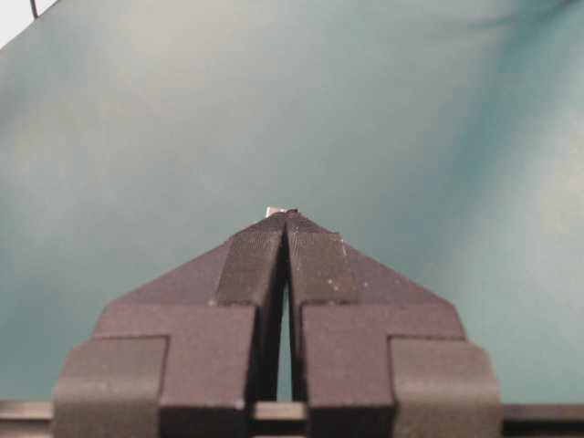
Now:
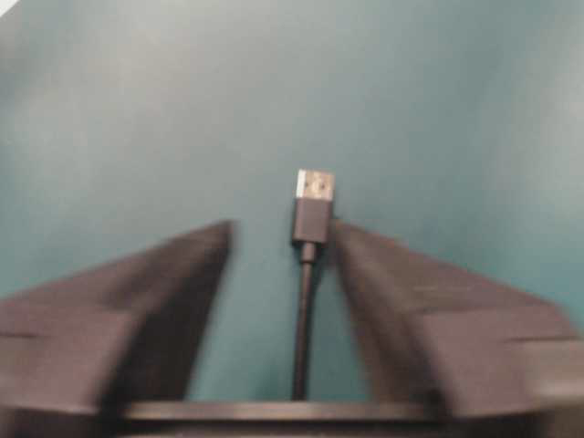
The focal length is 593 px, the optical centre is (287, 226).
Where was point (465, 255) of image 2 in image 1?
[423, 279]
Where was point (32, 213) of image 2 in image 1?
[17, 230]
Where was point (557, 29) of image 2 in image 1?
[508, 82]
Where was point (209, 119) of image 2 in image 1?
[189, 150]
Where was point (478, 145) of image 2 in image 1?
[436, 181]
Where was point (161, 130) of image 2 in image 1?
[144, 159]
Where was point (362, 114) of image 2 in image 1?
[331, 150]
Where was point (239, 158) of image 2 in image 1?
[216, 185]
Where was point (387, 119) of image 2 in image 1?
[353, 156]
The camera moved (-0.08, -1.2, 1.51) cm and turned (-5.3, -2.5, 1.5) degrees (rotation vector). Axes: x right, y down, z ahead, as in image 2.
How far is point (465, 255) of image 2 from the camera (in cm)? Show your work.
In image 1: (423, 279)
Lens distortion: small
With the camera's turn undone = (423, 279) rotated by (5.3, 2.5, -1.5) degrees = (451, 220)
Disparity in y = 220 - 255 = -35 px
Pixels from centre = 220 - 226 = -6 px
Depth = (focal length * move down - pixels from centre * move ahead) / disparity = (593 * (-1.2) - (-6) * 1.51) / (-35) = (-711.6 - (-9.06)) / (-35) = -702.54 / (-35) = 20.1 cm
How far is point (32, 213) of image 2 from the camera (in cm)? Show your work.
In image 1: (17, 230)
Lens distortion: small
With the camera's turn undone = (17, 230) rotated by (5.3, 2.5, -1.5) degrees = (46, 182)
Disparity in y = 182 - 213 = -31 px
Pixels from centre = 182 - 226 = -44 px
Depth = (focal length * move down - pixels from centre * move ahead) / disparity = (593 * (-1.2) - (-44) * 1.51) / (-31) = (-711.6 - (-66.44)) / (-31) = -645.16 / (-31) = 20.8 cm
